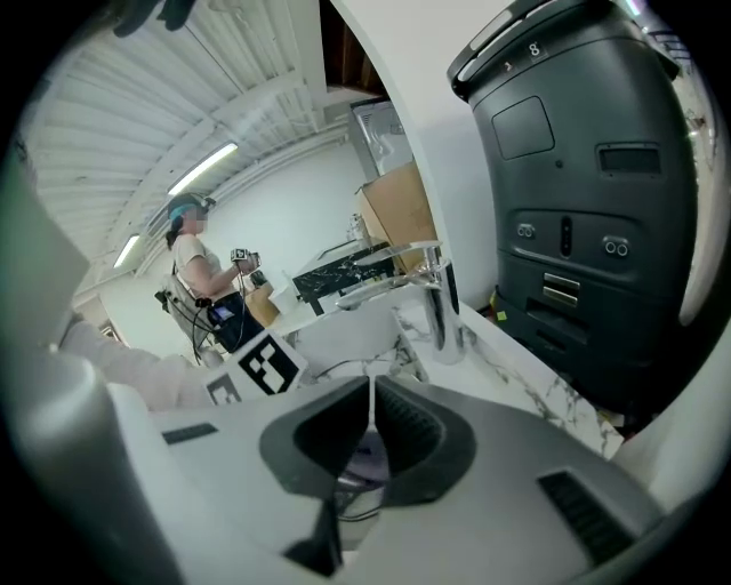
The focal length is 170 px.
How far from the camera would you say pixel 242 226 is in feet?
9.16

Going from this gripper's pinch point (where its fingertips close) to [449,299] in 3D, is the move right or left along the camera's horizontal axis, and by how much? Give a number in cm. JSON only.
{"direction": "right", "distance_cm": 9.9}

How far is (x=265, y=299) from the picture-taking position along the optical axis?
291.9cm

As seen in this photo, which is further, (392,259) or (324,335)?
(392,259)

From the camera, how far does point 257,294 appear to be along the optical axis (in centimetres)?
277.6

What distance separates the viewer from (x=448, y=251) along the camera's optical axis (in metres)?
0.68

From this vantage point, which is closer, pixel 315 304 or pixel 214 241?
pixel 315 304

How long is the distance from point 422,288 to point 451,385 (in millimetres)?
136

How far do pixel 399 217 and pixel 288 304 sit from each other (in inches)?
111.59

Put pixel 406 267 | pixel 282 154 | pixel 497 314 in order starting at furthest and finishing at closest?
pixel 282 154 > pixel 406 267 > pixel 497 314

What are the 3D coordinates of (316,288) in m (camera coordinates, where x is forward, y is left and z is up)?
(0.832, 0.268, 0.015)

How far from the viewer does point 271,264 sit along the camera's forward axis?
10.187ft

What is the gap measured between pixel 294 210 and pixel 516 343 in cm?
347.4

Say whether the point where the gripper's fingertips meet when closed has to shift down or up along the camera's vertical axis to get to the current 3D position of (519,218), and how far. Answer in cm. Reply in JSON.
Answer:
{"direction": "up", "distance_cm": 24.7}

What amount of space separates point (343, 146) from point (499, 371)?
12.093 feet

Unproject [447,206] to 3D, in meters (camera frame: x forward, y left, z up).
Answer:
(0.588, -0.290, 0.325)

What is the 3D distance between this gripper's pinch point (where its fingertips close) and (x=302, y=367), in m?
0.10

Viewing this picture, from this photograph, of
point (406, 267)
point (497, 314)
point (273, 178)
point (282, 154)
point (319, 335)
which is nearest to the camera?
point (319, 335)

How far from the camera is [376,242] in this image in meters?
0.86

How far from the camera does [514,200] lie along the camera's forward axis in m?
0.34

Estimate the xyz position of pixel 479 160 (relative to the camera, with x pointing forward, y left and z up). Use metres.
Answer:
(0.521, -0.430, 0.522)

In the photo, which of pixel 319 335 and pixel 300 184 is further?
pixel 300 184

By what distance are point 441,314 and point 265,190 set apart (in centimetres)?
371.8

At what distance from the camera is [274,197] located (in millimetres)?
2714

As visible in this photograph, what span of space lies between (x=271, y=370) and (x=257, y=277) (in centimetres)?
358.5

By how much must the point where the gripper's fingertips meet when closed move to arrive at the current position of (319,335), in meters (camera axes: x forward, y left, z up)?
(0.313, 0.124, -0.058)

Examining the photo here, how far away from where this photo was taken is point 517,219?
0.36 m
